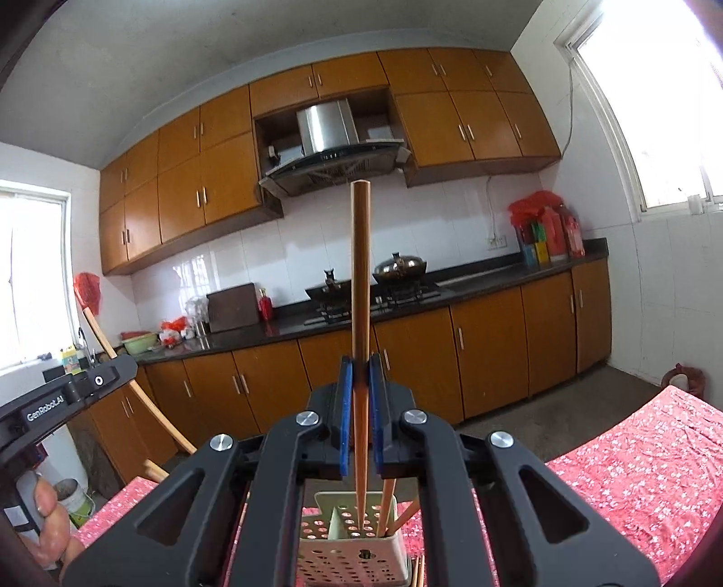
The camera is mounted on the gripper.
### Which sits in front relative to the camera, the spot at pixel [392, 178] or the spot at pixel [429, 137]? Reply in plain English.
Comparing the spot at pixel [392, 178] with the spot at pixel [429, 137], the nearer to the camera is the spot at pixel [429, 137].

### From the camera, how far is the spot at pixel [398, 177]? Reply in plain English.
Relative to the camera, the spot at pixel [398, 177] sits at a depth of 181 cm.

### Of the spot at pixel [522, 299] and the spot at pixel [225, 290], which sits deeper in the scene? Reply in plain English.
Between the spot at pixel [522, 299] and the spot at pixel [225, 290], the more distant from the lens is the spot at pixel [225, 290].

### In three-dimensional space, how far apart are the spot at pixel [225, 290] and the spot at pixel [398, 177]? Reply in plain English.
The estimated distance from the spot at pixel [398, 177] to the spot at pixel [225, 290] is 146 cm.

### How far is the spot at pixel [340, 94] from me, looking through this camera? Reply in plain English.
From the look of it, the spot at pixel [340, 94] is 142 cm from the camera.

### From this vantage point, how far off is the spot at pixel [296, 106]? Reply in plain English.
From the lens, the spot at pixel [296, 106] is about 144 cm away.

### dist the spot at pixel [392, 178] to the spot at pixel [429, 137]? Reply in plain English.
The Euclidean distance from the spot at pixel [392, 178] to the spot at pixel [429, 137] measures 45 cm.

